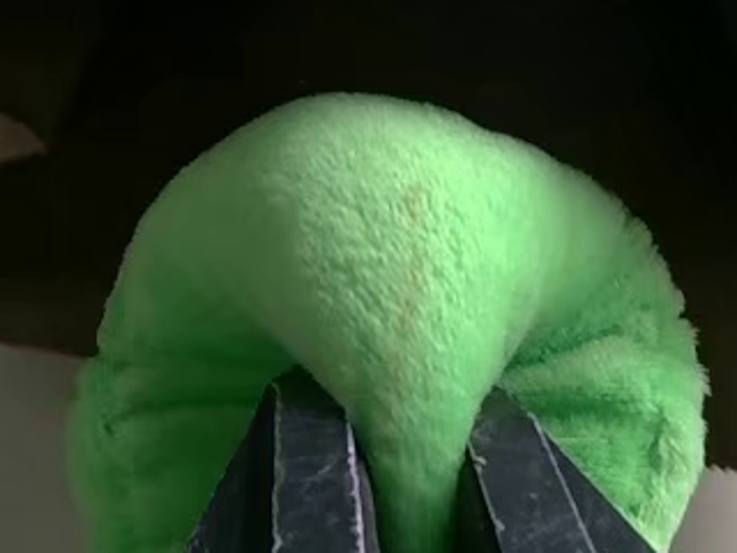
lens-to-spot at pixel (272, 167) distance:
84 mm
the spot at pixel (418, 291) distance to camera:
76 mm
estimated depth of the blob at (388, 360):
73 mm
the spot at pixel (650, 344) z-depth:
106 mm
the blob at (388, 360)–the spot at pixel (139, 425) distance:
40 mm
